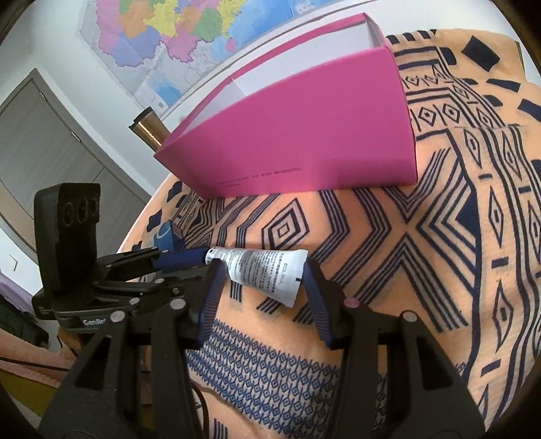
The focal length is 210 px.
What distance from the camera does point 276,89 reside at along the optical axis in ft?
0.370

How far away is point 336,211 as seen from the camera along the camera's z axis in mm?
161

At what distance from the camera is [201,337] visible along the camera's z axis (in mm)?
66

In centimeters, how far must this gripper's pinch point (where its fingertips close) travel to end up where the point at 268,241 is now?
5.7

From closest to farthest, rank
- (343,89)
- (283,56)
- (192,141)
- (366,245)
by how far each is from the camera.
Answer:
(343,89)
(366,245)
(192,141)
(283,56)

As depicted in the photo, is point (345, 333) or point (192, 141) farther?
point (192, 141)

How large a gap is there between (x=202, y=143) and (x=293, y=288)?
15.3cm

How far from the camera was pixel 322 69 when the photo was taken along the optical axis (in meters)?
0.090

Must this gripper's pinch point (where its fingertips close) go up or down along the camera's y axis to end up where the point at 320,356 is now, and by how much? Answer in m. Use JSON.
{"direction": "down", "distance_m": 0.049}

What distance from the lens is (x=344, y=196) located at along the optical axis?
166 millimetres

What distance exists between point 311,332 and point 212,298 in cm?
6.9

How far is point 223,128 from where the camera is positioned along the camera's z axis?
0.528 ft

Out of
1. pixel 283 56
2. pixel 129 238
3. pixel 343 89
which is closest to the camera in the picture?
pixel 343 89

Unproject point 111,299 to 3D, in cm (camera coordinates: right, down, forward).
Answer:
(-9.8, 5.7, 10.1)

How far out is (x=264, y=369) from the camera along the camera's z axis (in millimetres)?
109

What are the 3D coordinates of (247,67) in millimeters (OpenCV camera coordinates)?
(-29, -275, 324)

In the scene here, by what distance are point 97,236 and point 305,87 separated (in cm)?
150.7

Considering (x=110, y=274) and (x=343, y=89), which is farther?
(x=110, y=274)

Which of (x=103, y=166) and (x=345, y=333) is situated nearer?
(x=345, y=333)

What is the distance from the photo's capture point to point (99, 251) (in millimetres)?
1068

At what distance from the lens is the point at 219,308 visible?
0.548 feet

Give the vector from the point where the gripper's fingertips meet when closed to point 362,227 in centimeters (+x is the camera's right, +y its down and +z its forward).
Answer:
(7.1, -2.6, 0.9)

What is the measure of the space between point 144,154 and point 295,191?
1102 mm

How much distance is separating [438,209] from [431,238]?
0.023 metres

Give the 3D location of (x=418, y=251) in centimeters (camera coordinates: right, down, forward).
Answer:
(9.7, 2.4, 10.1)

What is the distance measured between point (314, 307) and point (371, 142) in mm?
107

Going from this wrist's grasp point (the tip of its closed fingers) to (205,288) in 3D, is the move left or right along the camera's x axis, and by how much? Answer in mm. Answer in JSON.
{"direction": "left", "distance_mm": 27}
